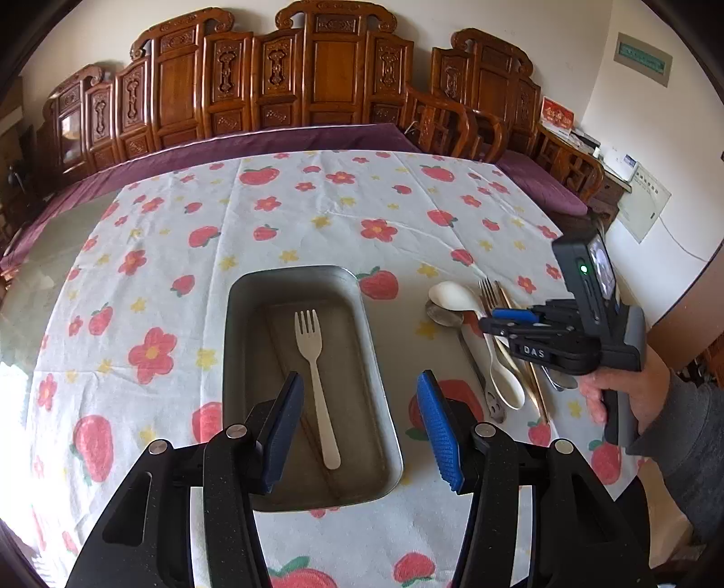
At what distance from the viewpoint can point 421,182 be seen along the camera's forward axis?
20.19 inches

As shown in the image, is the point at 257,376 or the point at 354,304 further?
the point at 354,304

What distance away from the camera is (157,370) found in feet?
0.76

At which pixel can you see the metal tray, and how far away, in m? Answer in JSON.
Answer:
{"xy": [235, 362], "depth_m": 0.226}

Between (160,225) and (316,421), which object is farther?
(160,225)

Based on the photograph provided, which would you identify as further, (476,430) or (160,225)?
(160,225)

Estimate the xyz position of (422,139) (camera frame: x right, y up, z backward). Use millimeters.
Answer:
(238, 652, -919)

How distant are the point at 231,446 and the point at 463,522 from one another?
0.745ft

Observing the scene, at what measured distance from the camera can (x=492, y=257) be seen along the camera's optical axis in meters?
0.40

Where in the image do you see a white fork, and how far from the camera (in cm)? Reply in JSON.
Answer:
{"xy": [314, 380], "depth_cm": 24.7}

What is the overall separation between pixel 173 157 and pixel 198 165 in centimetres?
52.6

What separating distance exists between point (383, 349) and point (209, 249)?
0.27 metres

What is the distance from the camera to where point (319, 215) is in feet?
1.33

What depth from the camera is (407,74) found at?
0.91 m

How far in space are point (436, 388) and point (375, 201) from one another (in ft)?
1.32

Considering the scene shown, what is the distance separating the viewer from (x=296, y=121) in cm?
98.8

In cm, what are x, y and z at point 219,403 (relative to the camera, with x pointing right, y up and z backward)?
(-13.3, -8.9, -22.6)

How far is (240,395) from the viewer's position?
0.726 ft

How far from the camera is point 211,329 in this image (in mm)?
271
